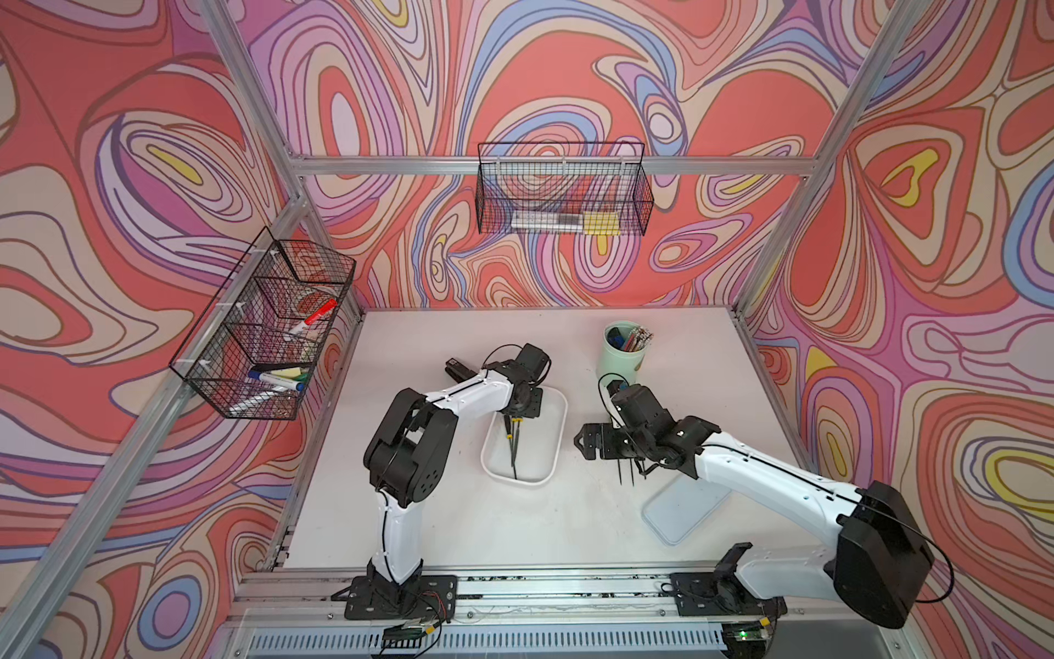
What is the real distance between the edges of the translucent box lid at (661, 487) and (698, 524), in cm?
9.6
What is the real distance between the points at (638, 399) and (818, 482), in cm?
24.8
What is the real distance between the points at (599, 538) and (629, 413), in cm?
32.5
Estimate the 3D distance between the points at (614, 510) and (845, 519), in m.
0.479
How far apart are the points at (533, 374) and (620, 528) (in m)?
0.366
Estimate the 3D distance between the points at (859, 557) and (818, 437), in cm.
64.0
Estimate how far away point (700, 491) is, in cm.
85.6
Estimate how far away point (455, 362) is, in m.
1.061
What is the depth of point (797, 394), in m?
1.021
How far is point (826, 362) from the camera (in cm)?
89.5
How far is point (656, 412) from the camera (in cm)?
64.5
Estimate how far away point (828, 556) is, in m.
0.503
